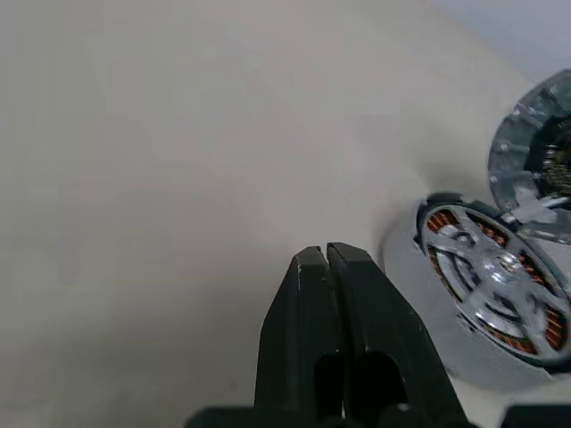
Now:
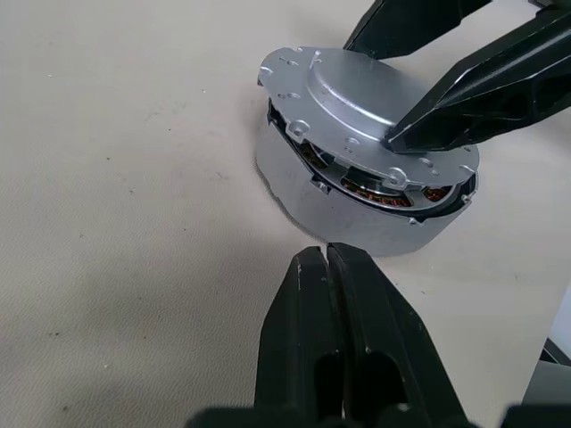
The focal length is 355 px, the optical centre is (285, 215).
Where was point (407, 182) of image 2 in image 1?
moved
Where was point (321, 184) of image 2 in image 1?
moved
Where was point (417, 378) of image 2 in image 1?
on the gripper
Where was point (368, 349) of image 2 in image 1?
on the gripper
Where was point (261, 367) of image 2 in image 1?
on the gripper
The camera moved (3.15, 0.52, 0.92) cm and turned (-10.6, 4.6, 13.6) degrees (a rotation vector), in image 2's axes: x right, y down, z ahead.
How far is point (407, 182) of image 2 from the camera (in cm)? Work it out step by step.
Match in image 1: it moved, so can't triangulate
Estimated depth: about 12.0 cm
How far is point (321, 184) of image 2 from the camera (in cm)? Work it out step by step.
Match in image 1: it moved, so can't triangulate
Estimated depth: about 12.5 cm
